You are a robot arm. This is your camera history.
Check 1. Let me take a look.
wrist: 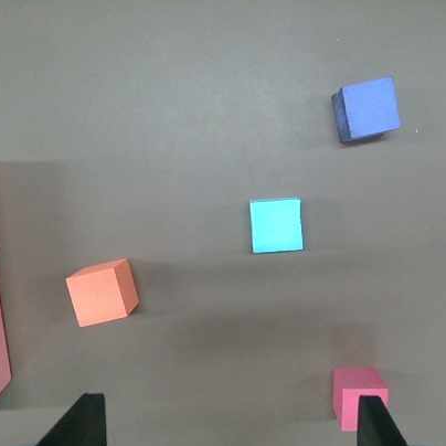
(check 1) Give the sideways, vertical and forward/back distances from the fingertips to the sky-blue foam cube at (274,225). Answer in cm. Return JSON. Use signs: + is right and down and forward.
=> {"right_cm": 3, "down_cm": -5, "forward_cm": 34}
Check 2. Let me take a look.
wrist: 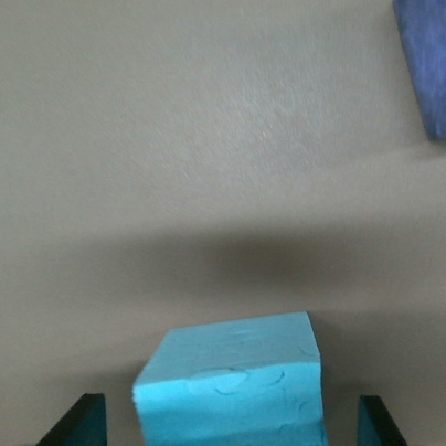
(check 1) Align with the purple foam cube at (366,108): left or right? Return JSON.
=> {"answer": "right"}
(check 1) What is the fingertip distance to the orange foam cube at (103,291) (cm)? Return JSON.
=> {"answer_cm": 38}
